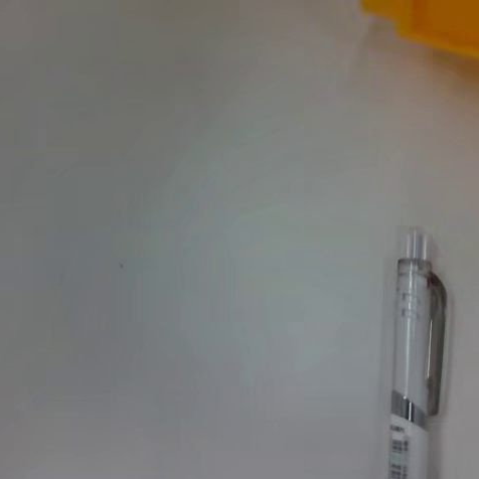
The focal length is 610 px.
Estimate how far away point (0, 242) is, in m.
0.228
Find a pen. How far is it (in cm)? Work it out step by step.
Position in the image: (418, 341)
Edges: (393, 355), (444, 358)
Span in the image = sqrt((444 - 393)**2 + (358 - 355)**2) = 51 px
Real span ~ 1.6 cm
Depth = focal length * real span / span in the image = 610 * 1.6 / 51 = 19.1 cm
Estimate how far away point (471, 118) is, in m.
0.217
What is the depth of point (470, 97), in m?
0.218
